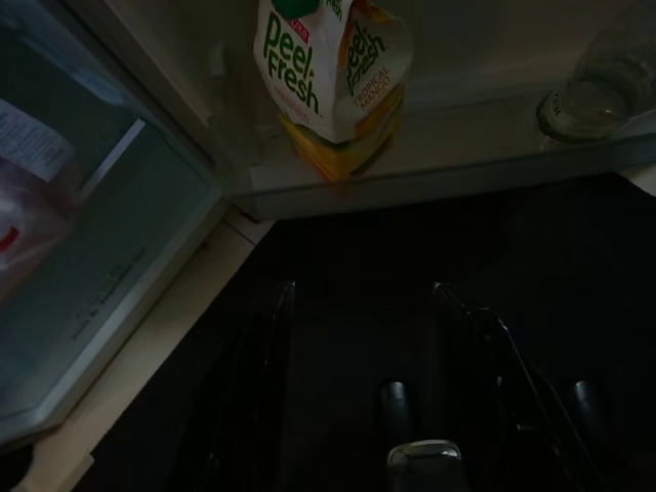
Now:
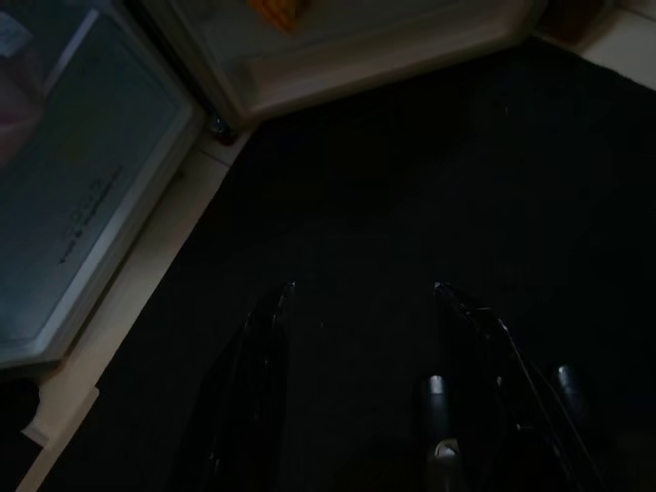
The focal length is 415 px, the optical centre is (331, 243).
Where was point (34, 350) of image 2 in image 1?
[34, 419]
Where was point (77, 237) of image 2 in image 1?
[93, 313]
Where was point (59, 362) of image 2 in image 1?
[59, 425]
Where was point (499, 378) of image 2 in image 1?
on the gripper
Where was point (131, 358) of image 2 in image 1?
[130, 428]
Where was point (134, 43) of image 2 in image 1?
[176, 142]
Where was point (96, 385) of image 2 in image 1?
[92, 452]
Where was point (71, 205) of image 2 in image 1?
[91, 287]
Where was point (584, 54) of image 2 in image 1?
[638, 179]
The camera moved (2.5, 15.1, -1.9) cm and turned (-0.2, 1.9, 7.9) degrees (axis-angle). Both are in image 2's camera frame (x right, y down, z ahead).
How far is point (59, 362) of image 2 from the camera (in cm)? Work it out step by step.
Match in image 1: (59, 425)
Lens distortion: small
Without the rotation = (59, 425) rotated by (0.2, -1.9, -7.9) degrees = (68, 464)
Parallax in y = 464 - 362 = 102 px
Pixels from centre = 464 - 243 = 221 px
Depth = (focal length × move down - pixels from centre × move ahead) / parallax = (415 × 15.1 - 221 × (-1.9)) / 102 = (6266.5 - (-419.9)) / 102 = 6686.4 / 102 = 65.6 cm
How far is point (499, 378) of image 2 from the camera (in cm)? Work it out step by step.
Match in image 1: it moves with the camera, so can't triangulate
Depth by eye ≈ 7.2 cm
